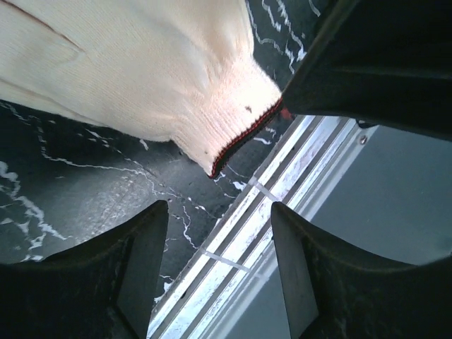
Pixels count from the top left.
(1) Does the hand's line of travel pass the cream glove at (151, 70) at a distance of 2 in or less?
Solution: no
(2) Still short of the cream glove at (151, 70) after the jaws advance 4 in straight ahead?
Solution: no
